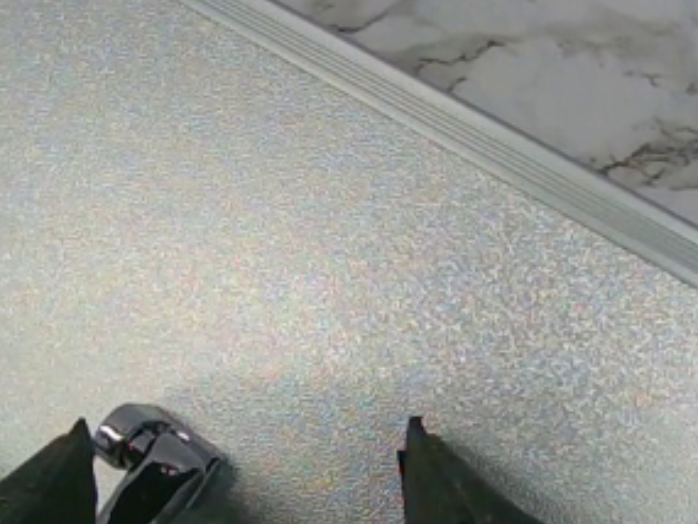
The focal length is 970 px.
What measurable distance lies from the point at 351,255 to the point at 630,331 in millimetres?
45

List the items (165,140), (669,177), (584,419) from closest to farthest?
(584,419)
(165,140)
(669,177)

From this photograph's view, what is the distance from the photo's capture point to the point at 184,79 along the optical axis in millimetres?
170

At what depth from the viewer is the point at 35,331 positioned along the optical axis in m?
0.168

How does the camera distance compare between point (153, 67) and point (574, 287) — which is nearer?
point (574, 287)

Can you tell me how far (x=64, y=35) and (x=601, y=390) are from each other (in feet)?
0.374

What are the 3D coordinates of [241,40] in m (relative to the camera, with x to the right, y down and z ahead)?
(-0.019, -0.038, 0.169)

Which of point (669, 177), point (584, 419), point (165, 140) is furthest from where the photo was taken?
point (669, 177)

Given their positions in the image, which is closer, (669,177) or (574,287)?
(574,287)

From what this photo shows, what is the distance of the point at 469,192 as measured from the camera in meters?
0.158

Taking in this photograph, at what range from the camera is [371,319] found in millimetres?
156

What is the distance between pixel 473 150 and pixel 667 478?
0.059 m

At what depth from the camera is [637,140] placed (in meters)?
0.316

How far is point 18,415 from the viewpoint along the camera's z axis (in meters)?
0.166

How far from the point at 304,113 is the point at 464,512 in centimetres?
8.0

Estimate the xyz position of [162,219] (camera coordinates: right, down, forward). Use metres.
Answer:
(-0.033, -0.007, 0.167)

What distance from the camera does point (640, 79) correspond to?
31.9 cm

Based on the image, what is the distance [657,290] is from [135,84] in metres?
0.095

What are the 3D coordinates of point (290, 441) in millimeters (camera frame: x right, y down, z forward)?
(-10, 29, 155)

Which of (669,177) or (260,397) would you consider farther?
(669,177)

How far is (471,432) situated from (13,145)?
98 mm

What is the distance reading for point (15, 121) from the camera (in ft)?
0.582

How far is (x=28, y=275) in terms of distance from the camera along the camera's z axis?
0.561 ft
